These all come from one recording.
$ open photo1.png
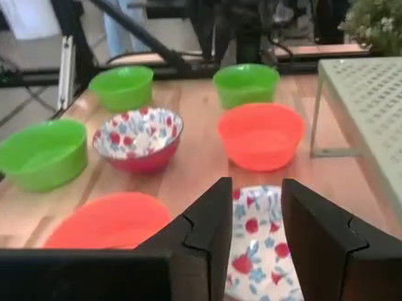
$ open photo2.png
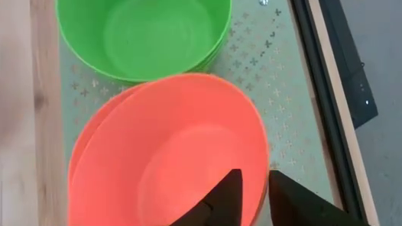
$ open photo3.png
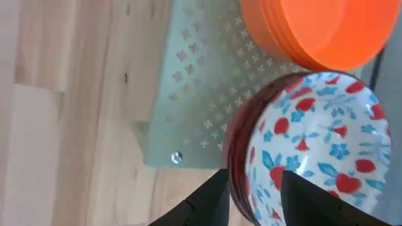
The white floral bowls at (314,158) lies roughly 0.118 m from the fingertips.
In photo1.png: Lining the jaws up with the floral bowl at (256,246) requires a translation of 0.017 m to the right and 0.147 m down.
